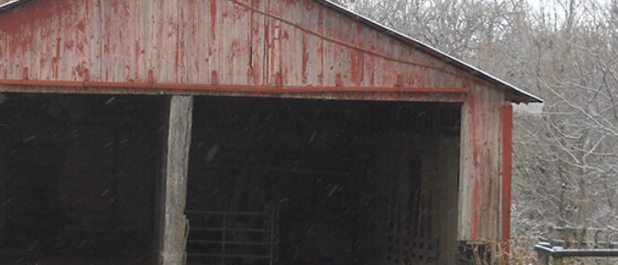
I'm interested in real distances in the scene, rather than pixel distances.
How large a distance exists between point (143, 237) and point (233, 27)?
8.41 metres

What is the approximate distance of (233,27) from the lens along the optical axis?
36.5ft

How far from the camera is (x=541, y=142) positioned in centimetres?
2422

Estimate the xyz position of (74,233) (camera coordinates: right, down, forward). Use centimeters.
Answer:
(-451, 195, 1829)

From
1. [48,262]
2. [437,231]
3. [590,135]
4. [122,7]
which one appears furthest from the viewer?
[590,135]

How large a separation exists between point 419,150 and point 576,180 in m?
11.0

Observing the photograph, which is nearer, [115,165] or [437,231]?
[437,231]

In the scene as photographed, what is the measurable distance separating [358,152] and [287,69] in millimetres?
6789

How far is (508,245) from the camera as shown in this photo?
10933 millimetres

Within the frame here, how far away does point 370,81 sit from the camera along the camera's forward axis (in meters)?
11.3

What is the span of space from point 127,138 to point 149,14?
7.78 m

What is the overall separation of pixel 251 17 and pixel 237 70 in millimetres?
626

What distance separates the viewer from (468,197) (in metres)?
11.5

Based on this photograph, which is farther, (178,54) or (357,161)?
(357,161)

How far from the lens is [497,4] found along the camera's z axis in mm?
32576

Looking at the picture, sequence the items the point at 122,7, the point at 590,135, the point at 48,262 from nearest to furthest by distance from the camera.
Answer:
the point at 122,7 < the point at 48,262 < the point at 590,135

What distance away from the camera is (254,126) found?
18076 millimetres

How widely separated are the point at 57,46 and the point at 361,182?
8.29 metres

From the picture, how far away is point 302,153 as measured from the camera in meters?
18.1

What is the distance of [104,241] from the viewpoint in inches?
724

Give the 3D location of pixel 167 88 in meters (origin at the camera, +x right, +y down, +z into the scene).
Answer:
(-1.61, -0.50, 10.96)

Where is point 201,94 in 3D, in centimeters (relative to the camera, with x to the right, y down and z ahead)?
(-125, -44, 1122)

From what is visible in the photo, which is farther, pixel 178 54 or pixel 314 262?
pixel 314 262
